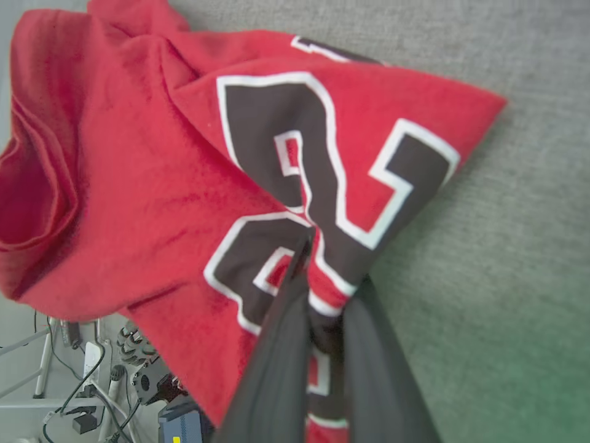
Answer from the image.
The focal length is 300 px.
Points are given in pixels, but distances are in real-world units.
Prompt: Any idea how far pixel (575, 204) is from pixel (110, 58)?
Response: 19.2 centimetres.

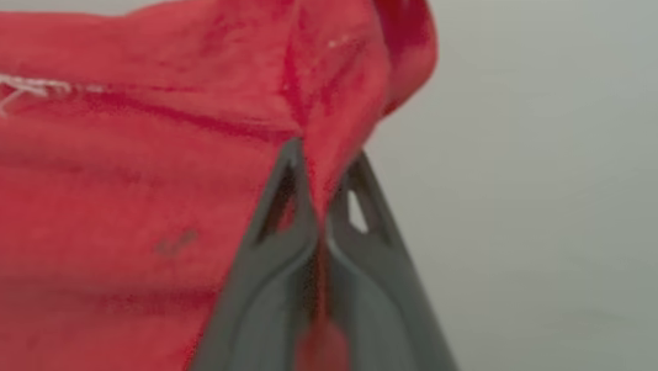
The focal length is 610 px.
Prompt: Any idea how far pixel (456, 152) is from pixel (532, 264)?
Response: 9.9 centimetres.

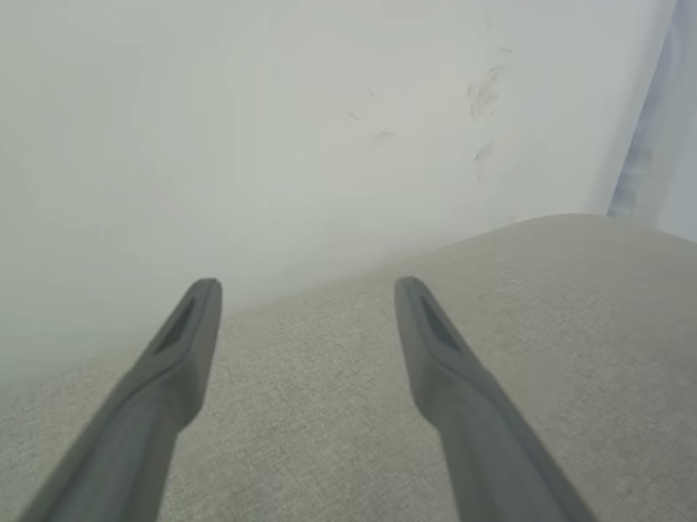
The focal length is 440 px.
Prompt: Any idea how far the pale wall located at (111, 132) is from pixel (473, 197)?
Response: 53.1 centimetres.

